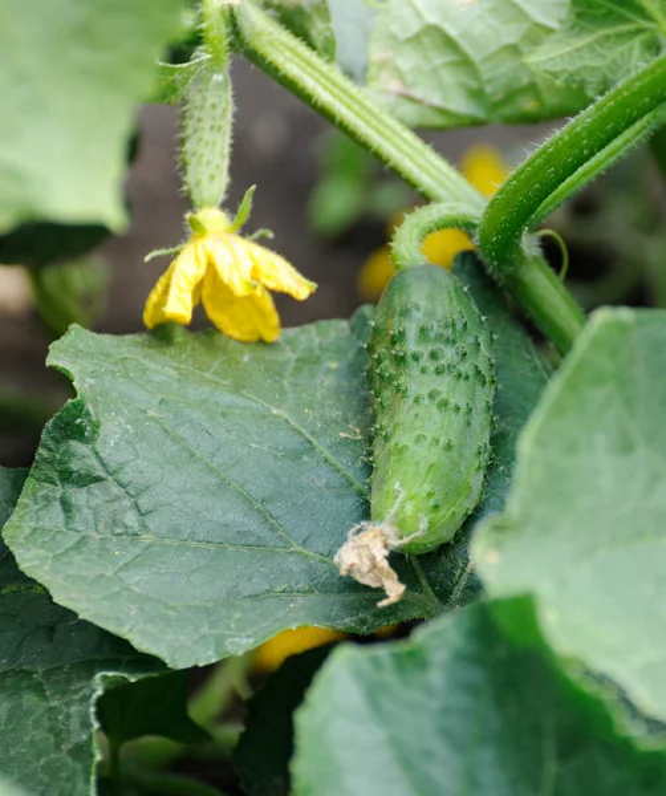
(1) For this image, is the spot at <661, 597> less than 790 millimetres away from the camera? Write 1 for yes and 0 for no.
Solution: 1
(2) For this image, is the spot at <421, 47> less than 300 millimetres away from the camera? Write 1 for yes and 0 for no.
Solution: 0
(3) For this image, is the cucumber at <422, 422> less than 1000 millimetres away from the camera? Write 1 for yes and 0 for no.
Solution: 1
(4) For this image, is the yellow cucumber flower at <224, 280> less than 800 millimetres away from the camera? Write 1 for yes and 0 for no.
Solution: 1
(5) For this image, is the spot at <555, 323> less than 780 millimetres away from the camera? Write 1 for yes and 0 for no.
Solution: 1
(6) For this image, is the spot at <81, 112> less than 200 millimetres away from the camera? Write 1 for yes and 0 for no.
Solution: 0
